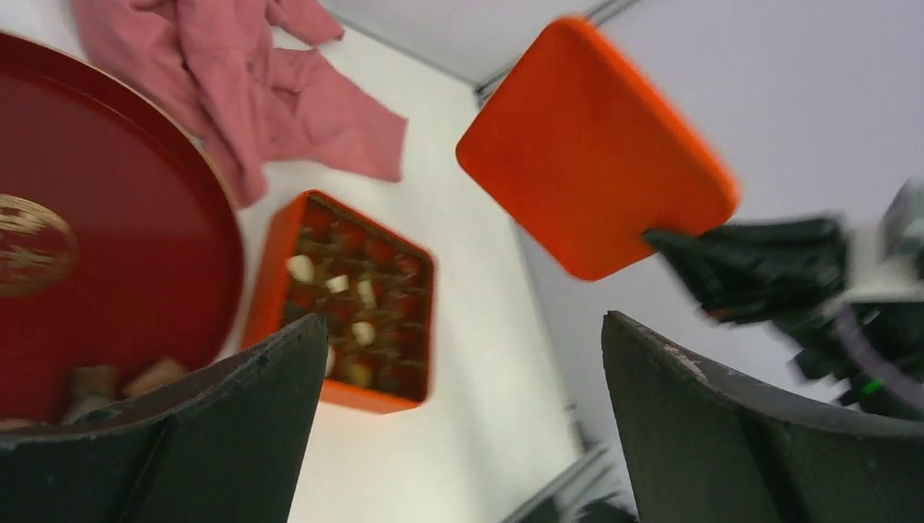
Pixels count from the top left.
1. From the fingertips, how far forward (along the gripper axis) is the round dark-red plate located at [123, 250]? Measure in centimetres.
15.6 cm
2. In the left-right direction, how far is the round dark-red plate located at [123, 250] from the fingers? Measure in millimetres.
left 262 mm
